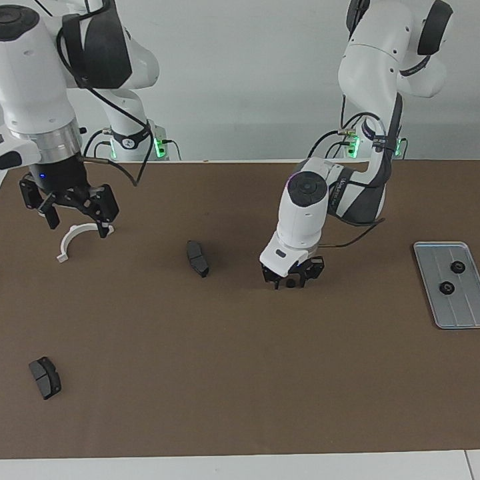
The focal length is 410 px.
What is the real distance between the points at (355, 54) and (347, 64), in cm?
2.3
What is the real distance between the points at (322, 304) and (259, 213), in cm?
31.7
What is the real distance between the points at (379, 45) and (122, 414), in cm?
85.8
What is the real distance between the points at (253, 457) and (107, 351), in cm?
38.2
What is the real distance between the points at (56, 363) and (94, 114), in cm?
130.1
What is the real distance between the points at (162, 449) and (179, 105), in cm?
144.4
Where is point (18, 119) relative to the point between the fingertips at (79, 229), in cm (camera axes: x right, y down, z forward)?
0.9, -13.5, -19.5
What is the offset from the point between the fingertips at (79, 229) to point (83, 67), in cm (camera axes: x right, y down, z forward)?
7.1, -21.9, -15.0
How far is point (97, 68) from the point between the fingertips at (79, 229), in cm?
27.7
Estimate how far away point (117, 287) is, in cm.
98.7
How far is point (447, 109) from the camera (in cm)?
188.8
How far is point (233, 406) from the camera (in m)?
0.829
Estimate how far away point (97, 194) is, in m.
0.627
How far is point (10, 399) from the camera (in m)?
0.828
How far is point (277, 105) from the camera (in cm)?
184.1
